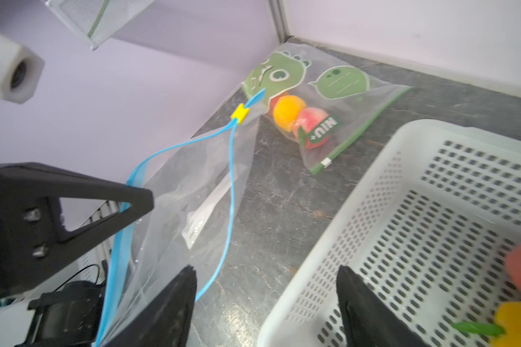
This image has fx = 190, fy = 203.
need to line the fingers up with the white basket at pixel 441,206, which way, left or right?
right

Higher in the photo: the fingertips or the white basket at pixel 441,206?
the white basket at pixel 441,206

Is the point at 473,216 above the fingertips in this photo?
yes

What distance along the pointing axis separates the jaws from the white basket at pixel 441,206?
17.7 centimeters

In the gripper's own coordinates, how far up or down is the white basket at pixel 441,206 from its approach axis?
down 9.1 centimeters

